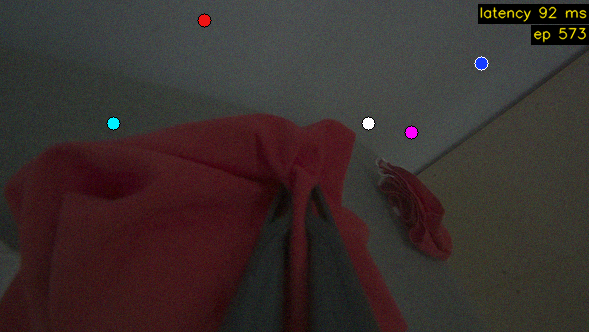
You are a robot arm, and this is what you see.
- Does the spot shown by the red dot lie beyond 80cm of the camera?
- no
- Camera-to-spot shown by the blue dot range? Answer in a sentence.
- The distance from the camera to the spot shown by the blue dot comes out to 70.5cm.
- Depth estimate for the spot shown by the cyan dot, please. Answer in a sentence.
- Relative to the camera, the spot shown by the cyan dot sits at a depth of 19.5cm.
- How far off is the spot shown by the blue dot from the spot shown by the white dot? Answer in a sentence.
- The spot shown by the white dot and the spot shown by the blue dot are 35.6cm apart.
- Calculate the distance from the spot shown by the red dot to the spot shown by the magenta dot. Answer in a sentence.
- The 3D distance between the spot shown by the red dot and the spot shown by the magenta dot comes to 73.1cm.
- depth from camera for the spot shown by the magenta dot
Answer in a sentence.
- From the lens, the spot shown by the magenta dot is about 86.3cm away.
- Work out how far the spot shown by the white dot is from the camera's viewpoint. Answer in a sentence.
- The z-distance from the camera to the spot shown by the white dot is 74.3cm.
